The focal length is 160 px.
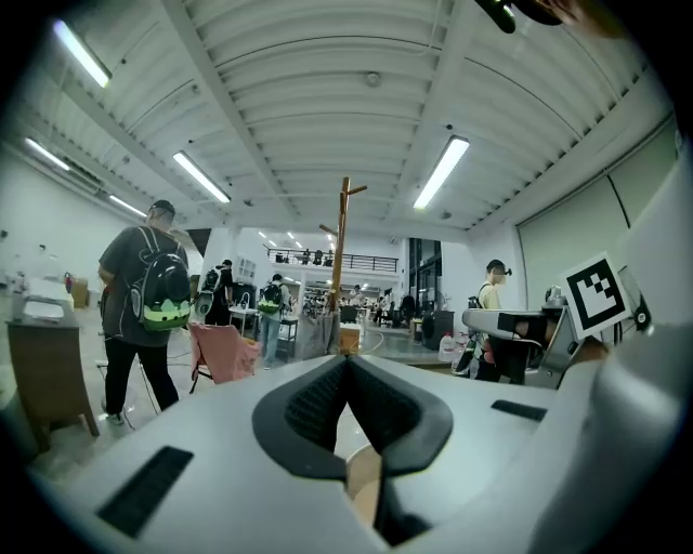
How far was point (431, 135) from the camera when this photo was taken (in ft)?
4.57

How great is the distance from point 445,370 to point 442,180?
306.0 cm

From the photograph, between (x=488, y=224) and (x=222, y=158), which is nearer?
(x=222, y=158)

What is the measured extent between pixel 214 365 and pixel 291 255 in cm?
529.0

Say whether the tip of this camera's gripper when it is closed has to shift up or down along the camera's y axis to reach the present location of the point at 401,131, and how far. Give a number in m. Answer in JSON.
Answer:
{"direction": "up", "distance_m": 1.672}

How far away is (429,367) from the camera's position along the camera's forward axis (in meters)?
2.69

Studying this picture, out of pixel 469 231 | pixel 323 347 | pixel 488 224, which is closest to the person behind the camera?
pixel 323 347

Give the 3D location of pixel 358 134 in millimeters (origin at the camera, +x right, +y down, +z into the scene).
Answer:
(150, -1632, 1544)

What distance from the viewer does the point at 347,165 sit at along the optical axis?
80.44 inches

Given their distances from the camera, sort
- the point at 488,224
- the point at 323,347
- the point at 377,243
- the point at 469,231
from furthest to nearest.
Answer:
the point at 377,243, the point at 469,231, the point at 488,224, the point at 323,347

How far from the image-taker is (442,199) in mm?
2523

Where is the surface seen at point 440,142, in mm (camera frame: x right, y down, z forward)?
(1112, -1581, 1458)

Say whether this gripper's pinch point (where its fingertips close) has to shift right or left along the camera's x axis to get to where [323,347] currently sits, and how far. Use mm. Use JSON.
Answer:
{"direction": "left", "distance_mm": 90}

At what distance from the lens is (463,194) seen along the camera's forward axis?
7.380ft

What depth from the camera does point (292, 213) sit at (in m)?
3.37

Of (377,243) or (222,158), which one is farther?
(377,243)

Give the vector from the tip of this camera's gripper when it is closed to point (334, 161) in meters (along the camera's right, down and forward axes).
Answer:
(-0.173, -1.639, 1.894)

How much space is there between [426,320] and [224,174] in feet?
16.83

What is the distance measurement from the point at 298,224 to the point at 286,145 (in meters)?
1.99

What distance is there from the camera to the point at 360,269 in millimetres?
6549

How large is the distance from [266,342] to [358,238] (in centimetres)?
509.5

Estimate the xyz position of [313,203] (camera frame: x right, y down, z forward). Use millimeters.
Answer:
(-652, -1446, 3105)

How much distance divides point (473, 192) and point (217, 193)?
4247mm

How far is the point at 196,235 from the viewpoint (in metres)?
4.11

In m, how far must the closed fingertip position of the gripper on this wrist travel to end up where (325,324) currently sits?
0.48

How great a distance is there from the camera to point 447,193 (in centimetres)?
232.7

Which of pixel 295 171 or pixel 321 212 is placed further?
pixel 321 212
